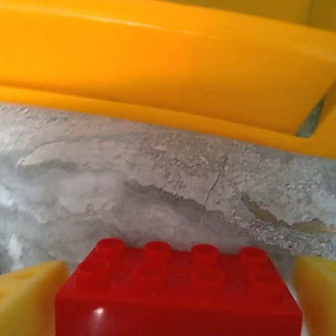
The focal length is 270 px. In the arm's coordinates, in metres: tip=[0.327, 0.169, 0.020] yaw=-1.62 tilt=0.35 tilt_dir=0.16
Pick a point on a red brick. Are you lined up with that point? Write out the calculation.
Red brick: pixel (177, 276)
Where the gripper would land: (181, 271)
Error right in the image ~ 0.000 m
Error up in the image ~ 0.005 m
Image right, in the arm's axes = (cos(yaw), sin(yaw)) = (cos(-1.62), sin(-1.62)) = (-0.049, -0.999)
Image up, in the arm's axes = (-sin(yaw), cos(yaw)) = (0.999, -0.049)
Move = error right * image right + error up * image up = 0.000 * (-0.049, -0.999) + 0.005 * (0.999, -0.049) = (0.005, 0.000) m
Target = tip + move = (0.327, 0.169) + (0.005, 0.000) = (0.332, 0.169) m
Length of the move = sqrt(0.005**2 + 0.000**2) = 0.005 m
Lined up (within 0.02 m)? 0.005 < 0.02, so yes
